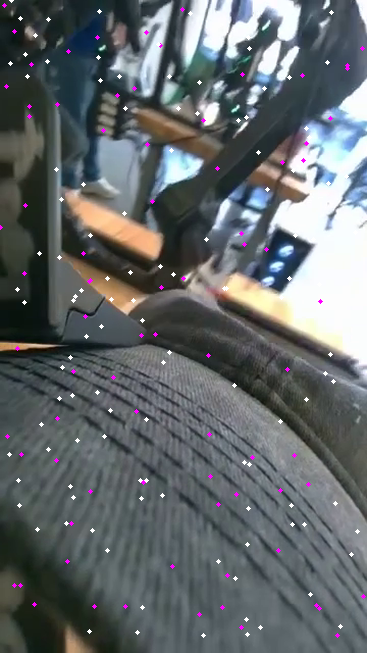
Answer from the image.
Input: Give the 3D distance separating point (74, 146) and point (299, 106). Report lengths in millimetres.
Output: Roughly 293 millimetres in a straight line.
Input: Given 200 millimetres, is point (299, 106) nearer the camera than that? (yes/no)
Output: no
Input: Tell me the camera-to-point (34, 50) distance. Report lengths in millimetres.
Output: Looks like 235 millimetres.
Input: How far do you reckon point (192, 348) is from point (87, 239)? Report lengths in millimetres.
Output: roughly 446 millimetres
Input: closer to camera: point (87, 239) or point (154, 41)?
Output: Point (87, 239) is in front.
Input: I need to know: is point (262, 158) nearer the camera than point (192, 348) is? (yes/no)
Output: no
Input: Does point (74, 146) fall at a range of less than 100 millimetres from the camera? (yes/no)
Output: no
